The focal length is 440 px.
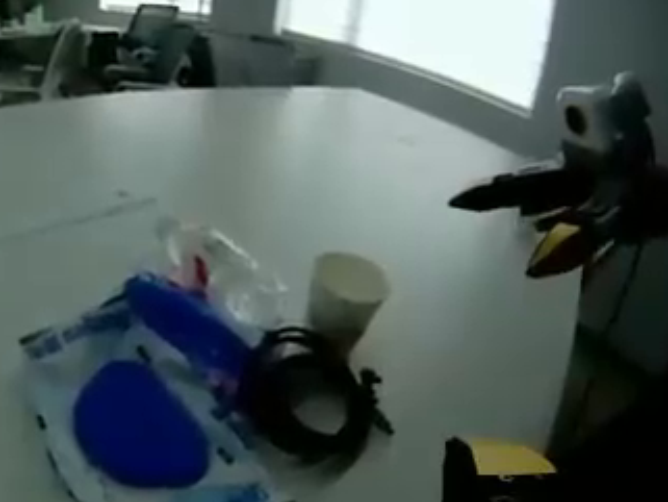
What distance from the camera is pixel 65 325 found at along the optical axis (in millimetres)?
313

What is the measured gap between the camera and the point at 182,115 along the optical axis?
0.806m

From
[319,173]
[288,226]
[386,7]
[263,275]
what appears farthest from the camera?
[386,7]

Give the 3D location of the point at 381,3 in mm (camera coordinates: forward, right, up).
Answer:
(2240, 347, 1379)

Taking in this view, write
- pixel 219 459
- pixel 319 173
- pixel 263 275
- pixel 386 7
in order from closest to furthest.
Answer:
pixel 219 459 < pixel 263 275 < pixel 319 173 < pixel 386 7

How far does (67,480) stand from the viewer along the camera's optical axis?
216 millimetres

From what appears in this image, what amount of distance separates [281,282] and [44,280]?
237mm

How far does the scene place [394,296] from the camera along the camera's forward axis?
465mm

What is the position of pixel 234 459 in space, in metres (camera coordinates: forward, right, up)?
(0.263, -0.059, -0.137)

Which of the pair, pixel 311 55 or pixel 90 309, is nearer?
pixel 90 309

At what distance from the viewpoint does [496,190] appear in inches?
15.50

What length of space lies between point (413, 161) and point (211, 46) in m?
1.491

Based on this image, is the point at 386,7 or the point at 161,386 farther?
the point at 386,7

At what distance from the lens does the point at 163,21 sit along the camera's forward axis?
8.338 ft

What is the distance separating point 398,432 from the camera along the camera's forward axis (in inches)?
12.70

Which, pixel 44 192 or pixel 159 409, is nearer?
pixel 159 409

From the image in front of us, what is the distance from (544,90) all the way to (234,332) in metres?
2.072

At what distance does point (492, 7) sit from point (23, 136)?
213.2 centimetres

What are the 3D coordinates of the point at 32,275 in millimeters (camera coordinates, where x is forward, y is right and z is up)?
(355, -287, -27)

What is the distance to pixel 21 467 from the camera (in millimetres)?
209

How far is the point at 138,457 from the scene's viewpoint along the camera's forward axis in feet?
0.808

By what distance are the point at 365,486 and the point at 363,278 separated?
17.8 centimetres

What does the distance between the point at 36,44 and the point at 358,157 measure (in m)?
2.790
